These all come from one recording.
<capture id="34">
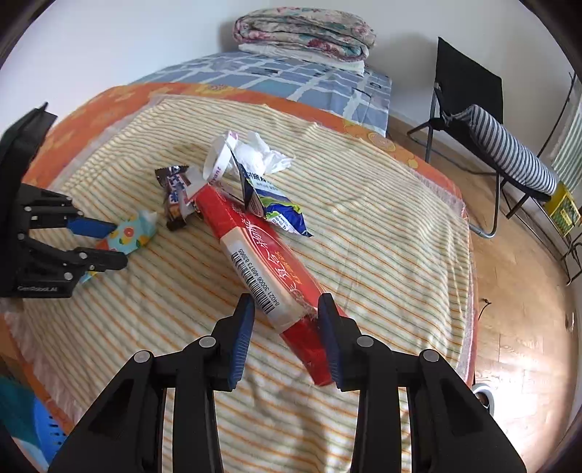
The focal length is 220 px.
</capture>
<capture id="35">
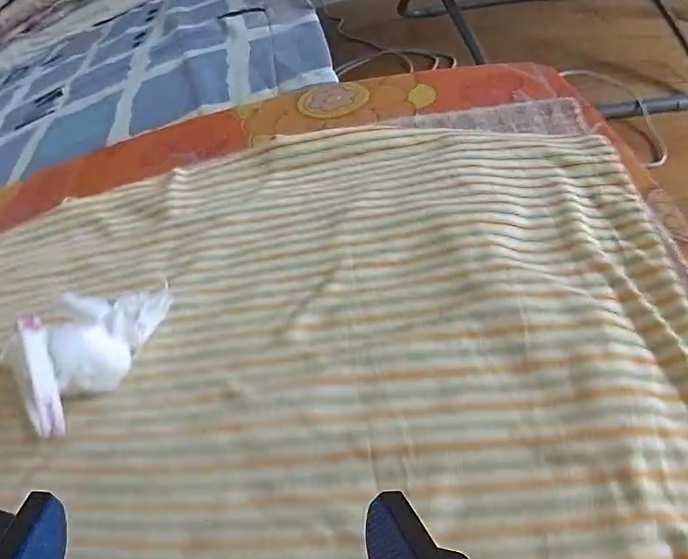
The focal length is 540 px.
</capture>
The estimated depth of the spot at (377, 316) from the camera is 26.1 centimeters.
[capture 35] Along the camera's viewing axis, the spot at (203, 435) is 23.0 centimeters out.
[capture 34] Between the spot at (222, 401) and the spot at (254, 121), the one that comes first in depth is the spot at (222, 401).
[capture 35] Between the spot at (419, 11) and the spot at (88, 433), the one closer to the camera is the spot at (88, 433).
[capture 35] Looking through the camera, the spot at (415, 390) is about 23.0 centimeters away.
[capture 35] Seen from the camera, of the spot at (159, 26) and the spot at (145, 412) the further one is the spot at (159, 26).
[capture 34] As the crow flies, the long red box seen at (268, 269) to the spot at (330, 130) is 30.4 centimeters.
